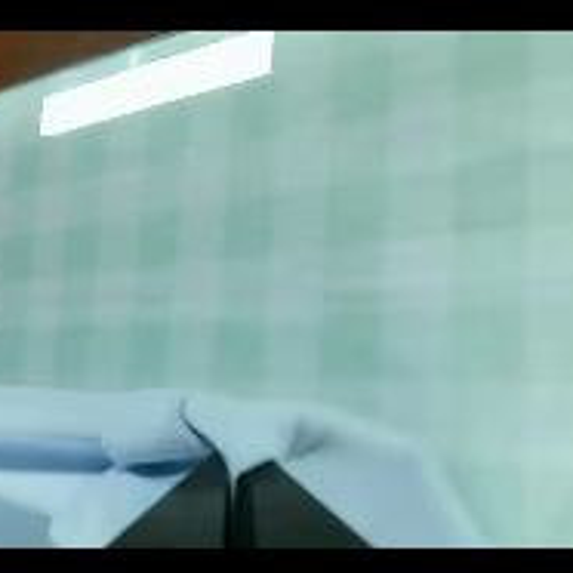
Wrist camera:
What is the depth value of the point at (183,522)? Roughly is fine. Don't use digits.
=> Fourteen centimetres.
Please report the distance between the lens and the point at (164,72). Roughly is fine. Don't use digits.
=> Fifty-four centimetres.
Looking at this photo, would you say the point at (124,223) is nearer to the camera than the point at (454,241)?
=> No.
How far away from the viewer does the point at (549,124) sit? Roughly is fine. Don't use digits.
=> Thirty-nine centimetres.
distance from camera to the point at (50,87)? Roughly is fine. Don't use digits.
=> Sixty centimetres.
